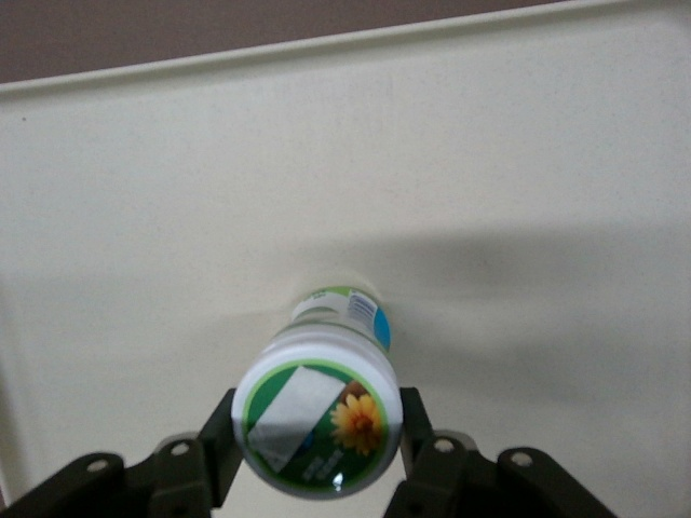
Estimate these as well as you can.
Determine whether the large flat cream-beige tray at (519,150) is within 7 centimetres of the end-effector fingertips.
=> no
